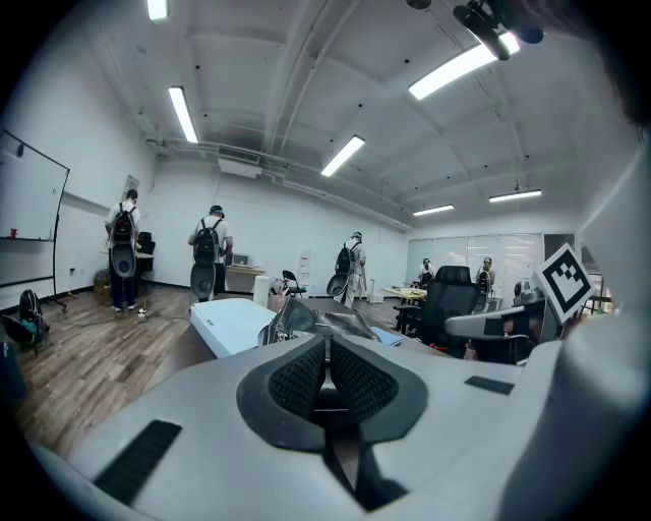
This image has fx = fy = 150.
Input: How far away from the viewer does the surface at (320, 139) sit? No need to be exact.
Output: 114 in
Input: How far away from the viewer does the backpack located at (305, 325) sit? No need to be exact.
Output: 13 in
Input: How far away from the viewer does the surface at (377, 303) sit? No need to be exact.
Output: 180 in
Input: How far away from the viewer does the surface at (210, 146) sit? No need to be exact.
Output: 94 in
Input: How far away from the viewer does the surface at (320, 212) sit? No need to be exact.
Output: 166 in
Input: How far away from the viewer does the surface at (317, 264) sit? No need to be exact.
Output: 165 in
